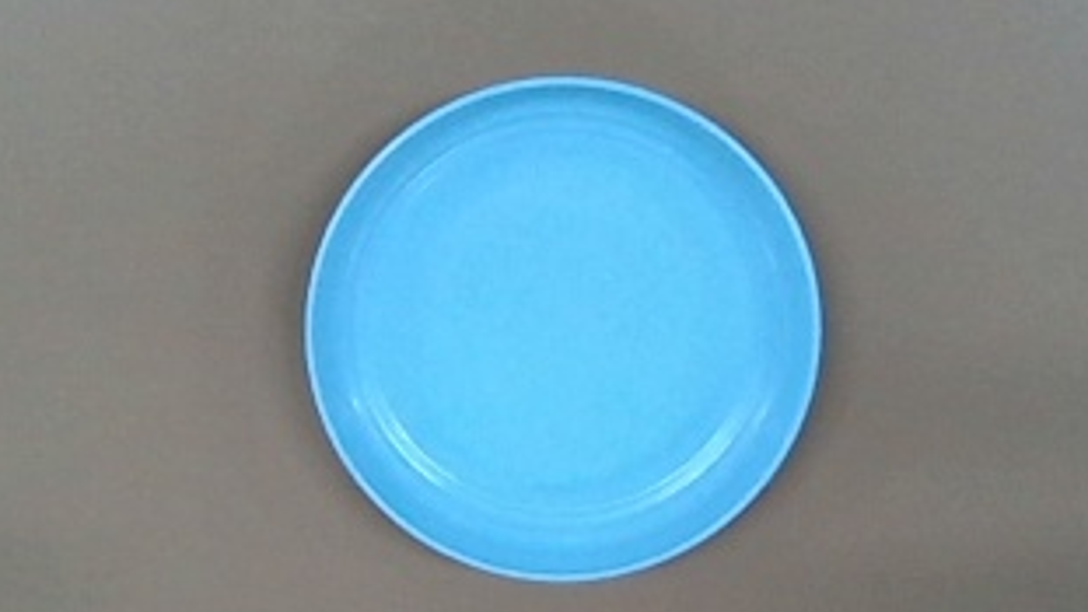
In the real world, how wide is the blue plate @ column 557, row 295? Measure in m.
0.198
Depth estimate for the blue plate @ column 557, row 295, please. Measure in m.
0.533
